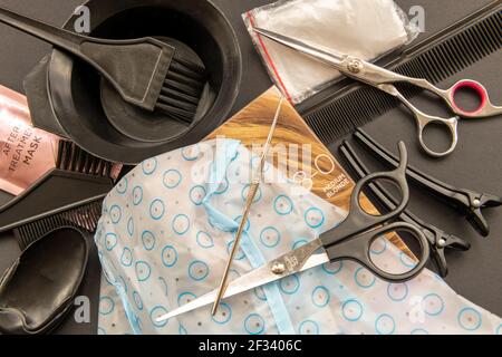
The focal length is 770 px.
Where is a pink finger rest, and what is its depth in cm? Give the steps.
Pixel: (476, 89)
Edge pixels: (457, 83), (482, 109)
Apparent size = √((482 − 457)² + (109 − 83)²) = 36 px
Physical size ≈ 2.3 cm
Depth = focal length × physical size / apparent size = 770 × 2.3 / 36 = 49.2 cm
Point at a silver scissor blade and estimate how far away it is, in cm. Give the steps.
Pixel: (261, 275)
Edge pixels: (158, 319), (324, 252)
Apparent size = √((324 − 158)² + (319 − 252)²) = 179 px
Physical size ≈ 9.9 cm
Depth = focal length × physical size / apparent size = 770 × 9.9 / 179 = 42.6 cm
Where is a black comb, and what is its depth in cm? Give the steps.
Pixel: (59, 221)
Edge pixels: (16, 237), (100, 211)
Apparent size = √((100 − 16)² + (237 − 211)²) = 88 px
Physical size ≈ 5.6 cm
Depth = focal length × physical size / apparent size = 770 × 5.6 / 88 = 49.0 cm
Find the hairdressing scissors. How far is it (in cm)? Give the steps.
Pixel: (336, 244)
Edge pixels: (157, 320), (407, 202)
Apparent size = √((407 − 157)² + (320 − 202)²) = 276 px
Physical size ≈ 15.4 cm
Depth = focal length × physical size / apparent size = 770 × 15.4 / 276 = 43.0 cm
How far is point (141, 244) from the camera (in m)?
0.45
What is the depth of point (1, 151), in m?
0.49
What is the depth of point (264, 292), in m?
0.44
